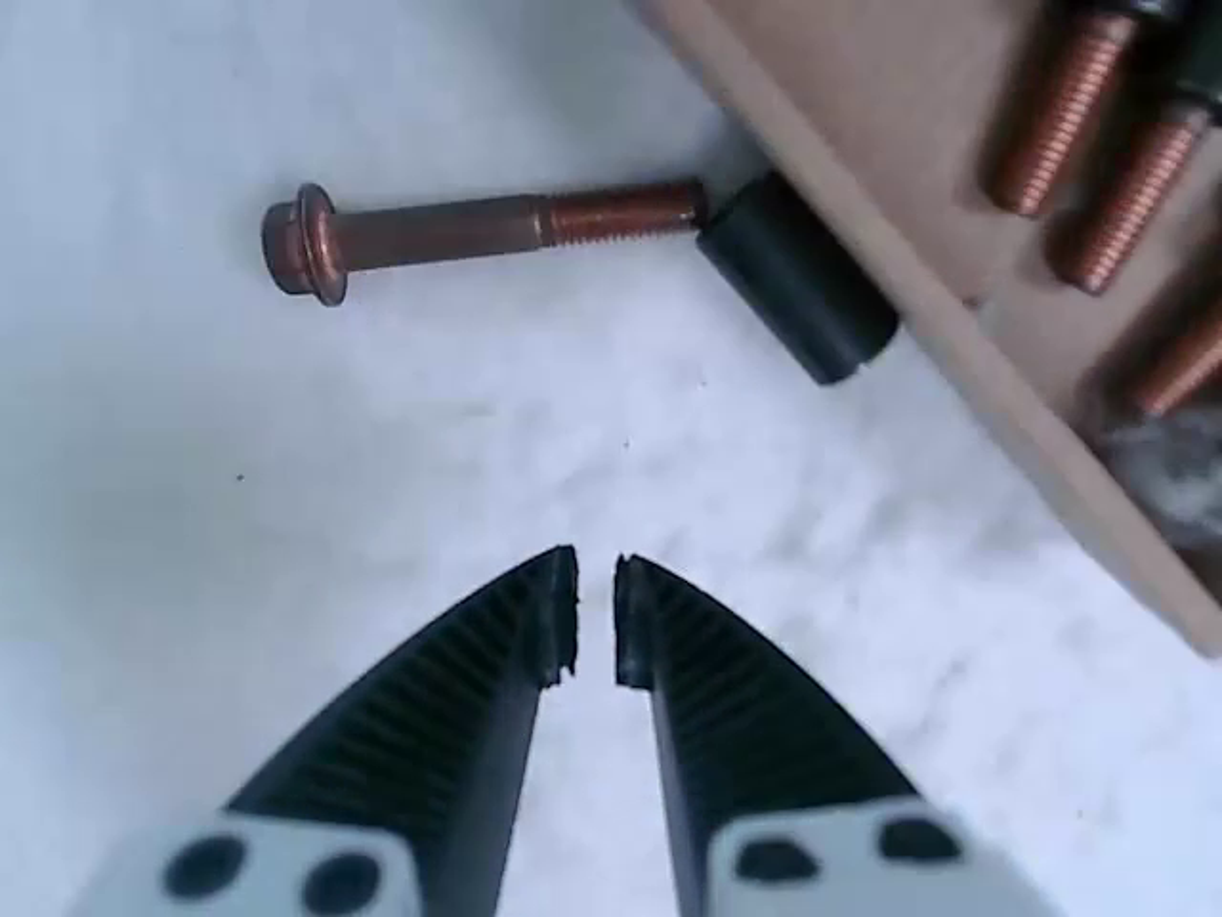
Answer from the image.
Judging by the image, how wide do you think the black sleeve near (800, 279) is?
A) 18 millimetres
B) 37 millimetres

A

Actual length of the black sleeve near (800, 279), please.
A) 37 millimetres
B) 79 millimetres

A

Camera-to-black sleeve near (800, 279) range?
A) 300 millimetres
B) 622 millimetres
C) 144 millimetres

C

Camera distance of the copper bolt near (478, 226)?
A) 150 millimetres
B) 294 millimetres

A

